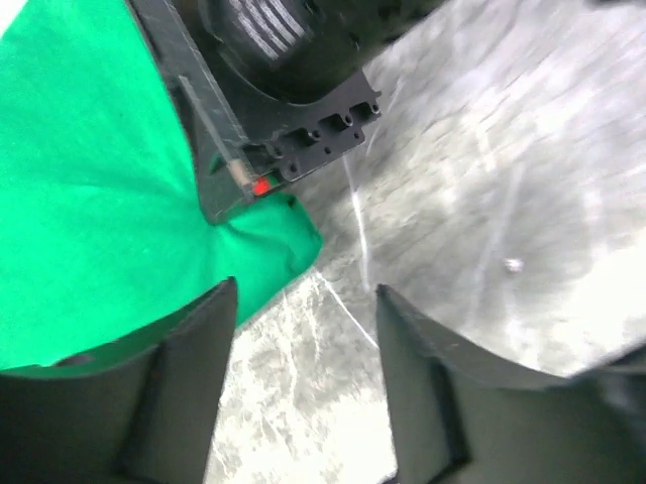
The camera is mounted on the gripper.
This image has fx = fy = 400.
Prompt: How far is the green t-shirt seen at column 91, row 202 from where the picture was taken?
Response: 227 mm or so.

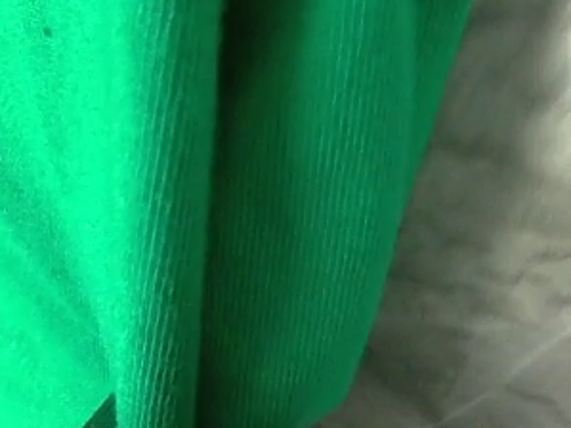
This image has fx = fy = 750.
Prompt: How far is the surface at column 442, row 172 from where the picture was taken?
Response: 94 mm or so.

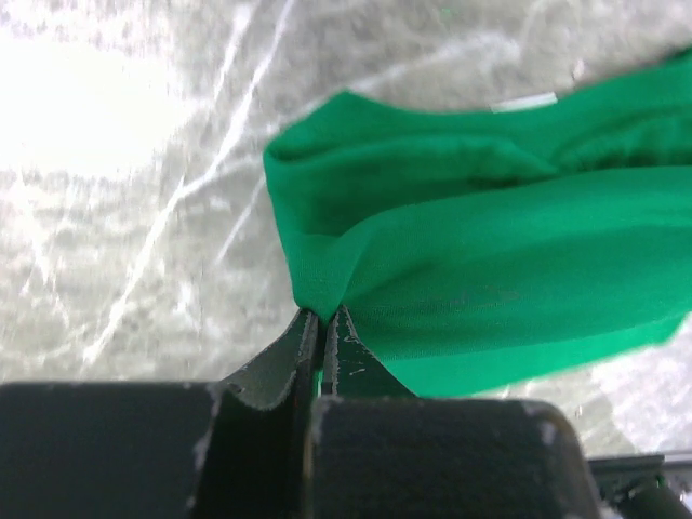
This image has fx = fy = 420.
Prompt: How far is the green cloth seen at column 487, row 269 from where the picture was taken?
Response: 204 mm or so.

